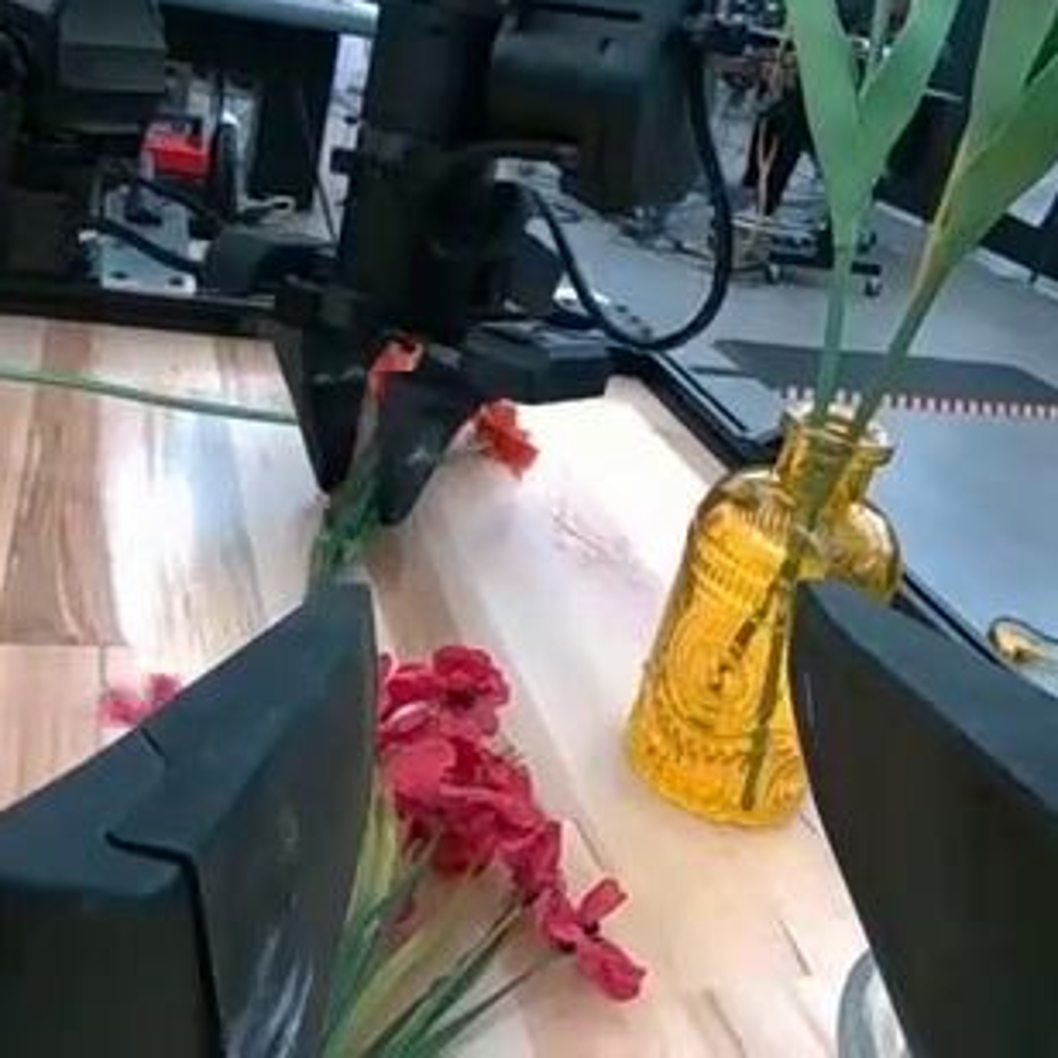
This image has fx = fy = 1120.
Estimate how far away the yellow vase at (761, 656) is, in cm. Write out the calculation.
Real span ≈ 13.0 cm
Endpoints: (710, 815), (838, 419)
Span in the image = √((838 - 710)² + (815 - 419)²) = 416 px
Depth = focal length × real span / span in the image = 1120 × 13.0 / 416 = 35.0 cm
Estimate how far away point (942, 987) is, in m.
0.081
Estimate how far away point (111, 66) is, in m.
0.535
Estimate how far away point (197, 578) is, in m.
0.413
